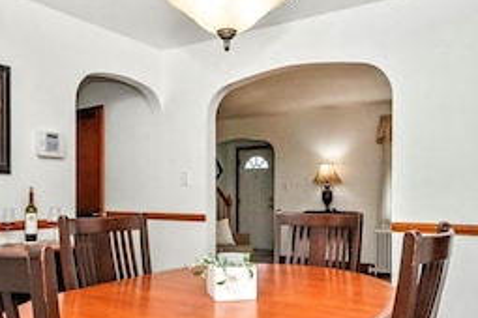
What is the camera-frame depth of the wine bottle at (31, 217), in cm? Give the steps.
Edges: (31, 187), (30, 242)
Physical size across the line of sight ~ 34.2 cm
Apparent size = sqrt((31 - 30)**2 + (242 - 187)**2) = 55 px
Focal length ~ 510 px
Distance from the camera = focal length * physical size / apparent size = 510 * 34.2 / 55 = 317.1 cm
